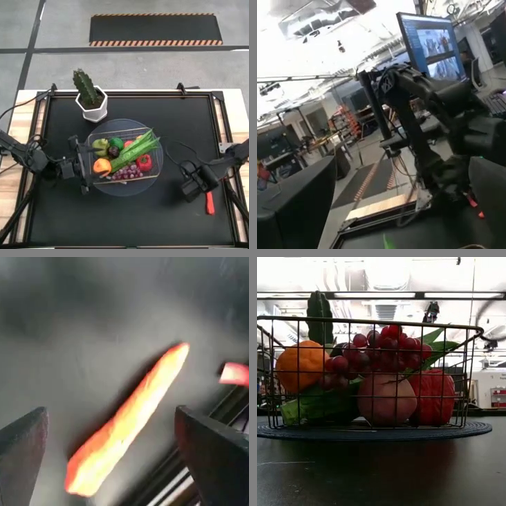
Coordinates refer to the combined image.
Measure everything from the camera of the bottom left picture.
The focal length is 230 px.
Input: What horizontal-and-vertical displacement aligns the gripper with the chili at (127,419)?
A. right: 15 millimetres, then up: 34 millimetres
B. right: 15 millimetres, then down: 34 millimetres
Output: B
Input: What's the remaining forward stroke to the chili at (127,419)?
A. 56 millimetres
B. 100 millimetres
C. 180 millimetres
D. 323 millimetres
Output: A
